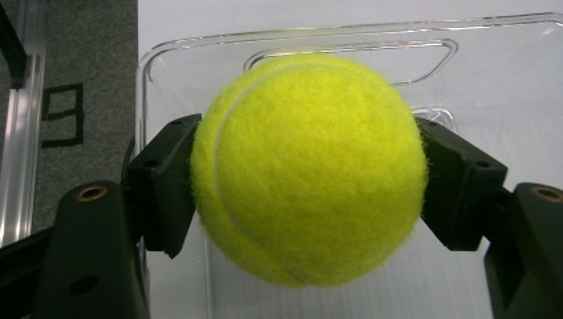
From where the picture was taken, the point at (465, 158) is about 7.7 cm away.
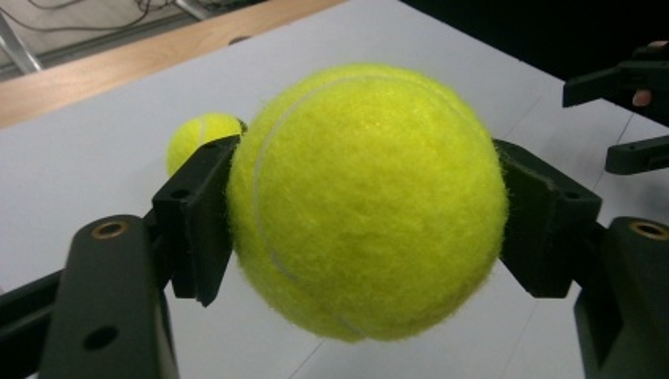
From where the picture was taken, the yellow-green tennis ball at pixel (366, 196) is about 7.1 cm away.
